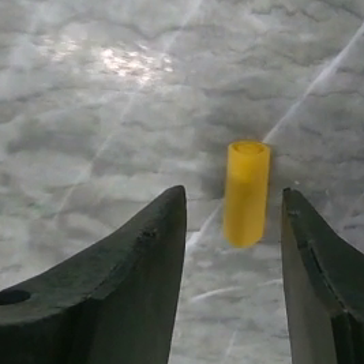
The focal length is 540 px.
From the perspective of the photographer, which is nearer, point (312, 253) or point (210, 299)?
point (312, 253)

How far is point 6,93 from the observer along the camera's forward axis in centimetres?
16.7

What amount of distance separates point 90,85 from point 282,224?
69 mm

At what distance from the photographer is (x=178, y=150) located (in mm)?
164

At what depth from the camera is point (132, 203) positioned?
0.578 feet

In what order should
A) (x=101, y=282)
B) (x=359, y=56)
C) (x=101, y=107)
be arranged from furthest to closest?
(x=101, y=107) → (x=359, y=56) → (x=101, y=282)

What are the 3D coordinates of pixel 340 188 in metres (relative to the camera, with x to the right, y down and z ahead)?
(0.048, 0.002, 0.160)

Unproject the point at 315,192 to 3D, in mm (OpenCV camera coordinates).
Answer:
(41, 3, 162)

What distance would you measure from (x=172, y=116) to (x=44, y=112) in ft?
0.13

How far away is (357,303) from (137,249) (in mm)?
44

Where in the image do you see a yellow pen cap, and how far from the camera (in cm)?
(247, 194), 15.8 cm

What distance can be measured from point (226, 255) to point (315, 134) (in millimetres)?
51

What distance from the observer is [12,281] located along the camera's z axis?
0.20m

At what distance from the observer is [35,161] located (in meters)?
0.18

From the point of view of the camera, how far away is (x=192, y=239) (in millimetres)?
178

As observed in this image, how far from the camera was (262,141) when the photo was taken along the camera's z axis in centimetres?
15.8

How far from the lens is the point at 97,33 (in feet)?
0.50

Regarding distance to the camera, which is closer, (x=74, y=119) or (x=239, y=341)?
(x=74, y=119)
